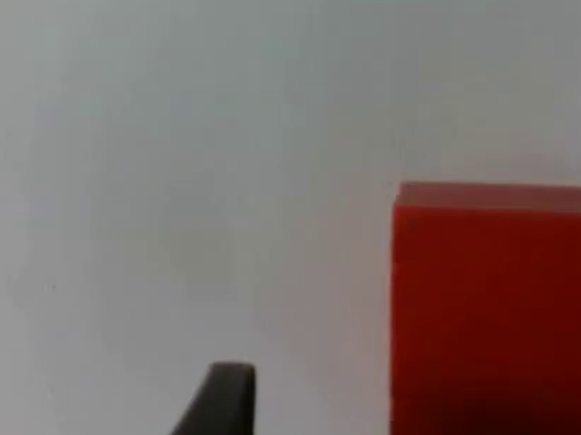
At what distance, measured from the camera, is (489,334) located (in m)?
0.136

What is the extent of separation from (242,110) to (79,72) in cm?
4.1

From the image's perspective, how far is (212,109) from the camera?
198mm

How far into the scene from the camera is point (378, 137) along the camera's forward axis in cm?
19.1

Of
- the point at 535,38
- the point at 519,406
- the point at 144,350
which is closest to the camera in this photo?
the point at 519,406

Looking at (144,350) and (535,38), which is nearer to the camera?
(535,38)

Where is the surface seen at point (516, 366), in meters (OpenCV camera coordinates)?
(0.035, 0.023, 0.135)

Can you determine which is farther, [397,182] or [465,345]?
[397,182]

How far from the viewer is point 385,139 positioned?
7.50 inches

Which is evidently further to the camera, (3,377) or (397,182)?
(3,377)

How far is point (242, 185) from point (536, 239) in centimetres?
8.2

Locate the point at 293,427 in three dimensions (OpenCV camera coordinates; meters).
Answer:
(0.001, 0.048, 0.200)

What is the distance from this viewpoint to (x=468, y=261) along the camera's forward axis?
5.34 inches

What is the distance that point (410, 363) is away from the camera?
139 millimetres

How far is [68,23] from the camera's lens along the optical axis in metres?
0.203

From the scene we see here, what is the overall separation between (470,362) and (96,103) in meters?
0.112

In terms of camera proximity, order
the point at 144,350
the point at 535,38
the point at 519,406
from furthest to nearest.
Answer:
the point at 144,350 > the point at 535,38 > the point at 519,406

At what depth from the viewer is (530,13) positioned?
0.183m

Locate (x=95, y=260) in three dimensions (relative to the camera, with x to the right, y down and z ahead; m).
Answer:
(-0.047, 0.010, 0.207)

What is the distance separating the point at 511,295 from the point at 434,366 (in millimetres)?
16

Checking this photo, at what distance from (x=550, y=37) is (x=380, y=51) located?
0.036 metres

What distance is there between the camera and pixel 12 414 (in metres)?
0.214

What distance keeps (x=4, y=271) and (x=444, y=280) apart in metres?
0.121
